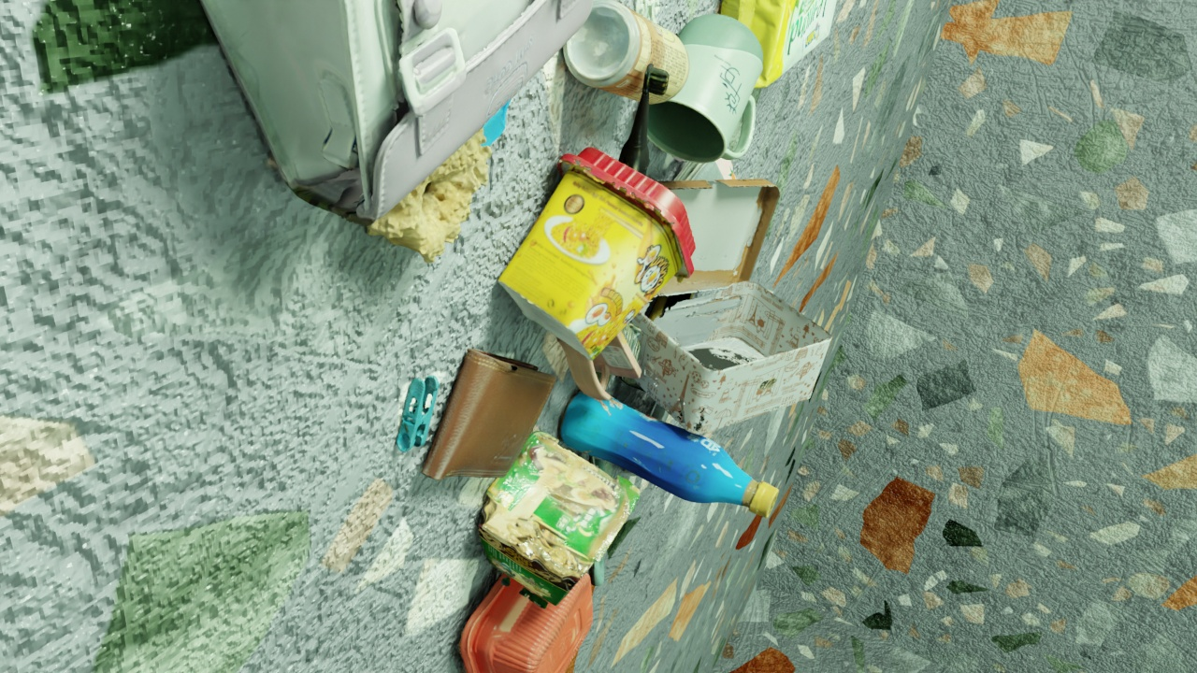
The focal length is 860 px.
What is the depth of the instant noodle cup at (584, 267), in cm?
65.9
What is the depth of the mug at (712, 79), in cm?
76.2
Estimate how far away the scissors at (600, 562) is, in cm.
95.7
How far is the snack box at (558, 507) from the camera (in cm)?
79.5
